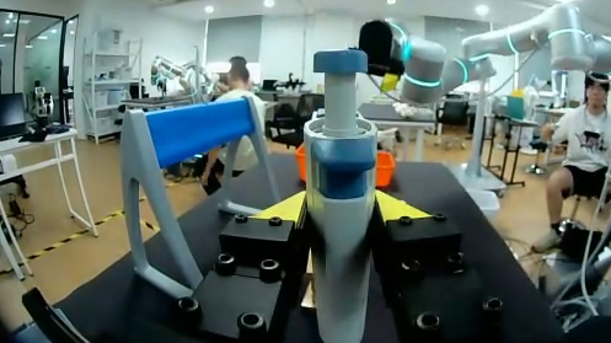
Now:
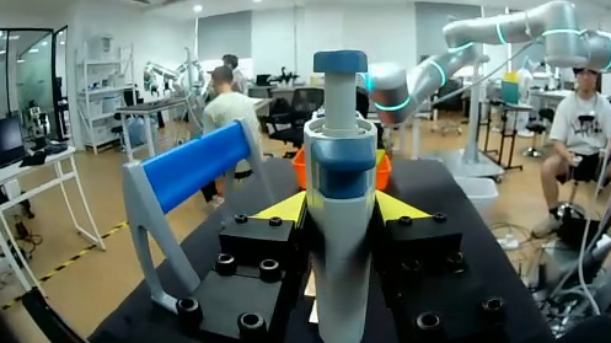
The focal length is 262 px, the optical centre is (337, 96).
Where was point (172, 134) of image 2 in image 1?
hidden
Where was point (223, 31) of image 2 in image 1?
[233, 34]
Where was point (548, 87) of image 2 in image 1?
[554, 106]
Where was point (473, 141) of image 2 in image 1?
[477, 156]
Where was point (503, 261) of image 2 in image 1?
[504, 260]
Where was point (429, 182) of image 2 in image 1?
[431, 184]
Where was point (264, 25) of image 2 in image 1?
[274, 30]
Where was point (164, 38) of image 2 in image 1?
[173, 36]
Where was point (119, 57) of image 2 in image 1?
[128, 50]
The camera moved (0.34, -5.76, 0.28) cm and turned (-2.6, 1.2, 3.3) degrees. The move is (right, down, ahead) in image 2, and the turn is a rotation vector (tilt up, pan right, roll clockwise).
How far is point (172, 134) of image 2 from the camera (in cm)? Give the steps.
In image 1: hidden, so can't triangulate
Depth by eye ≈ 409.0 cm
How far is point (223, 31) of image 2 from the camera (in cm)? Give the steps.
In image 1: (233, 34)
Lens distortion: too large to triangulate
Depth by eye ≈ 577.9 cm
